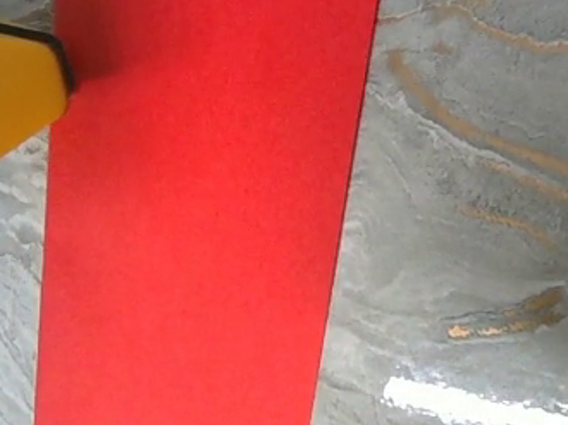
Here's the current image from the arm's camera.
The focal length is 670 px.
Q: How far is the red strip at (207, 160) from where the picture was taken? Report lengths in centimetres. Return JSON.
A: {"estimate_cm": 14.9}
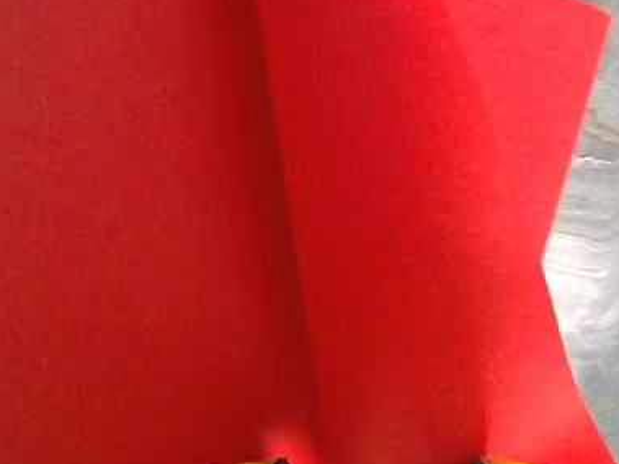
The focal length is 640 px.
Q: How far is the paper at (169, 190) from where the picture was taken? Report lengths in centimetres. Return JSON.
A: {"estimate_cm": 7.2}
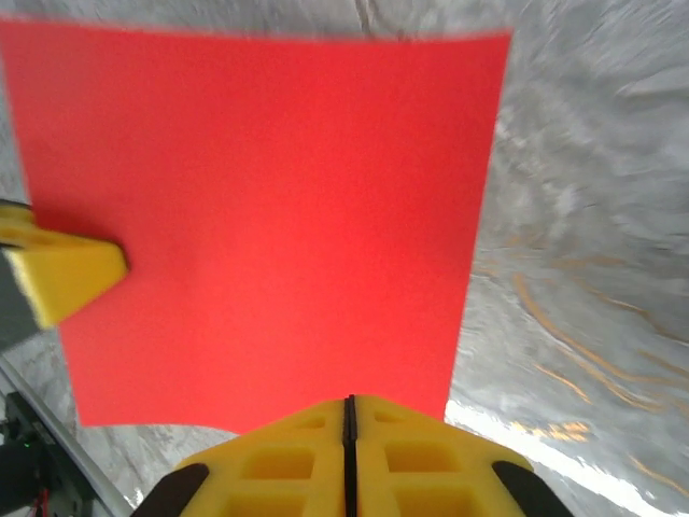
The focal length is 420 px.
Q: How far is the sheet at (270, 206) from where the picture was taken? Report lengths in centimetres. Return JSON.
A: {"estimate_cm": 17.3}
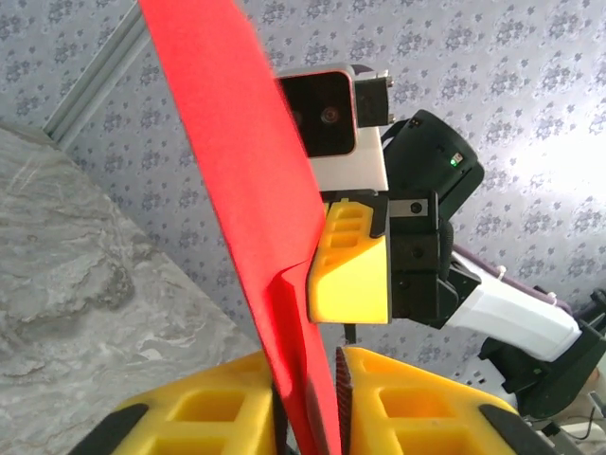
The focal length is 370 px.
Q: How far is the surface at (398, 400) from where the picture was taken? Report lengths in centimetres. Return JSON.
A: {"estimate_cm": 6.9}
